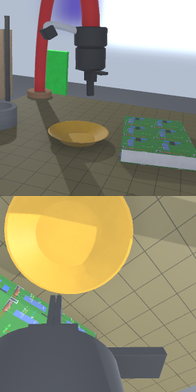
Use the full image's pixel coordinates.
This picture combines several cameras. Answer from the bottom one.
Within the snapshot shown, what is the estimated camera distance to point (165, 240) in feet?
0.805

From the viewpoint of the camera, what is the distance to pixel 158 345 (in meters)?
0.349

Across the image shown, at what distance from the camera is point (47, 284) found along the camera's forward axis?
24.1 cm

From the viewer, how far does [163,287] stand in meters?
0.284

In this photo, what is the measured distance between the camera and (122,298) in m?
0.289

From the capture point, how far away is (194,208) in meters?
0.228

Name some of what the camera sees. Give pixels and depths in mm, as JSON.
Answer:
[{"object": "plate", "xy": [68, 230], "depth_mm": 221}]

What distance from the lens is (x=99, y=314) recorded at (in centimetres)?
30.2
